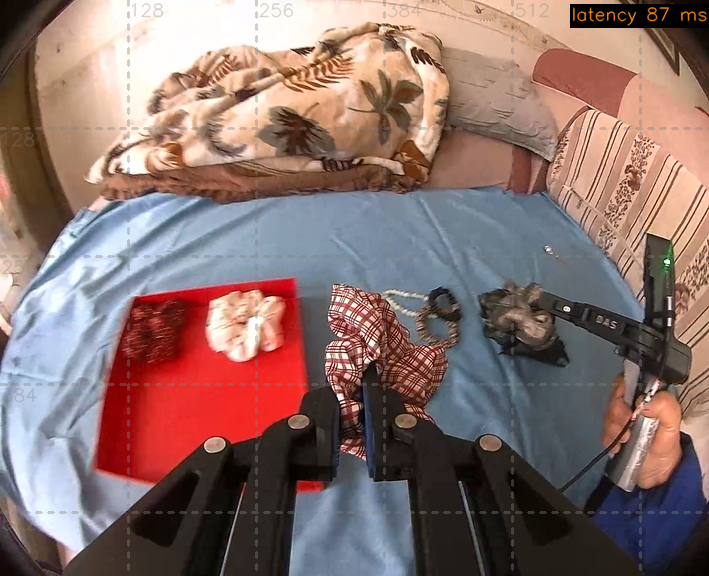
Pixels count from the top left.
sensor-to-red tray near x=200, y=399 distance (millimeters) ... 238
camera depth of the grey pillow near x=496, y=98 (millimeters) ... 442
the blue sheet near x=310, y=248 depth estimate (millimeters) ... 407
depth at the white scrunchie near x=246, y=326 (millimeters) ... 271
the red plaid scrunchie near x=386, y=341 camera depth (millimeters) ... 113
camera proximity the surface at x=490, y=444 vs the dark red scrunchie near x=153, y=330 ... surface at x=490, y=444
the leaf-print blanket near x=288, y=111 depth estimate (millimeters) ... 400
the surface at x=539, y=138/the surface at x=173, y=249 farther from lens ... surface at x=539, y=138
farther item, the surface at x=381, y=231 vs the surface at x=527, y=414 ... surface at x=381, y=231
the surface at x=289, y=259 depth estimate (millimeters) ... 390
